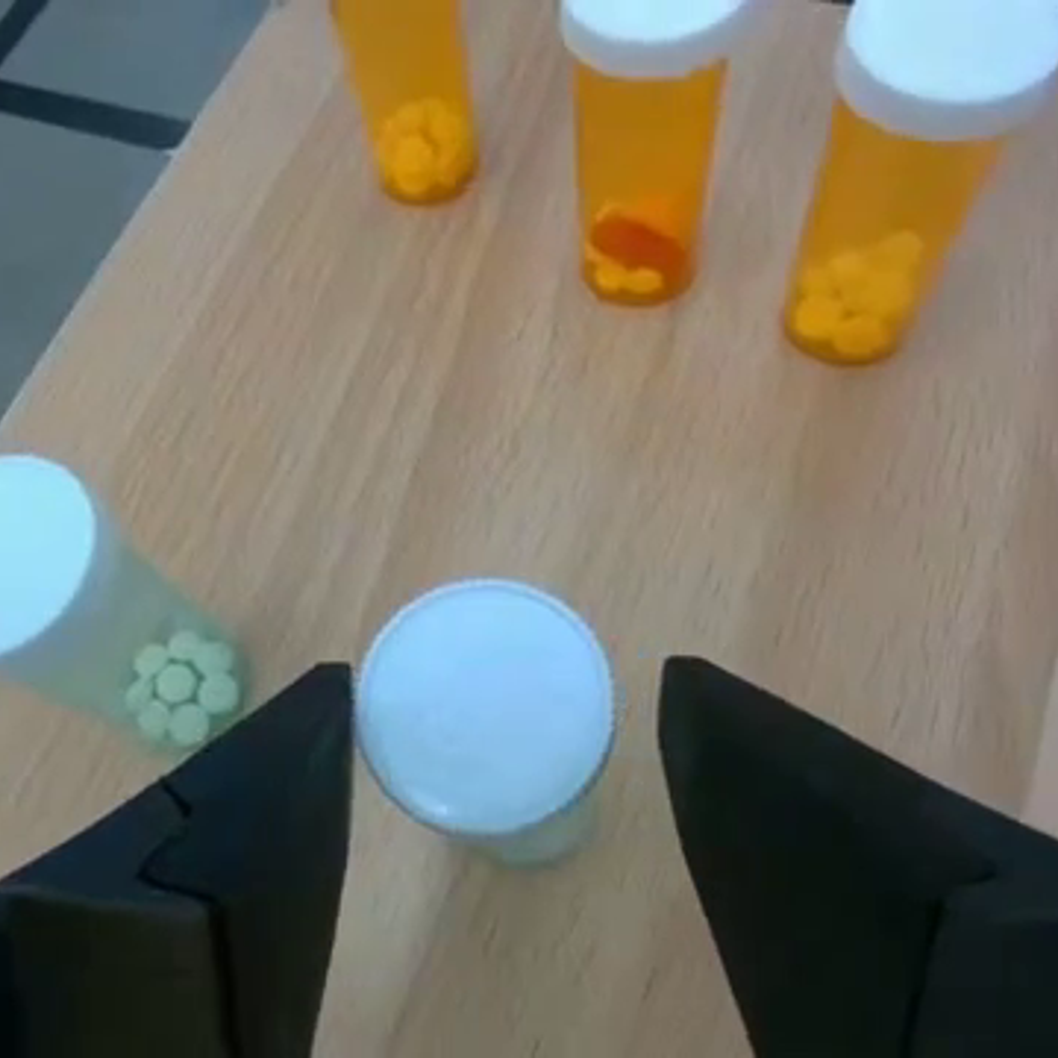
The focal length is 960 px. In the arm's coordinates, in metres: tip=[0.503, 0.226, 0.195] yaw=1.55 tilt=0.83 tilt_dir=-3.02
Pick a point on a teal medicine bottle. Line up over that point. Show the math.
Teal medicine bottle: at (480, 721)
Going straight down, the gripper lands at: (506, 703)
Error right in the image ≈ -0.002 m
Error up in the image ≈ -0.006 m
Image right, in the arm's axes = (cos(yaw), sin(yaw)) = (cos(1.55), sin(1.55)) = (0.021, 1.000)
Image up, in the arm's axes = (-sin(yaw), cos(yaw)) = (-1.000, 0.021)
Move = error right × image right + error up × image up = -0.002 × (0.021, 1.000) + (-0.006) × (-1.000, 0.021) = (0.006, -0.002) m
Goal = tip + move = (0.503, 0.226) + (0.006, -0.002) = (0.509, 0.224) m
Length of the move = √(0.006² + (-0.002)²) = 0.006 m
Lined up before the move (within 0.02 m)? 0.006 < 0.02, so yes
